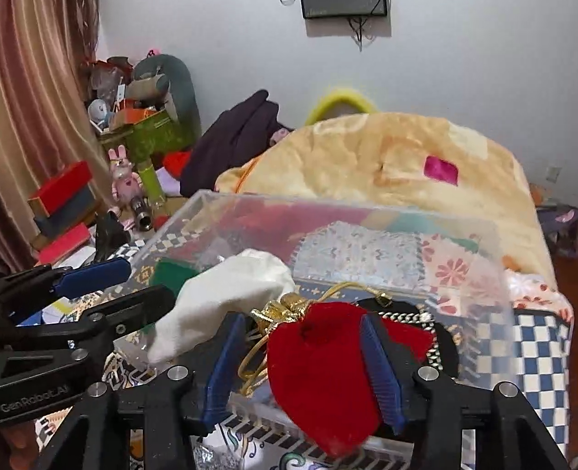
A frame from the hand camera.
Prompt: Camera-wise, the red velvet pouch at pixel (322, 373) or the gold tassel at pixel (283, 307), which is closer?
Response: the red velvet pouch

Prompt: I'm trying to figure out if pixel (265, 88) or pixel (328, 34) is closer to the camera. Which?
Response: pixel (328, 34)

Prompt: Which is nearer in depth, pixel (157, 46) or pixel (497, 107)?
Response: pixel (497, 107)

Prompt: From the camera, how far is pixel (248, 420)? A rough figure will do.
Response: 6 in

Prompt: Depth comparison between pixel (81, 277) and pixel (371, 33): which is farther?
Response: pixel (371, 33)

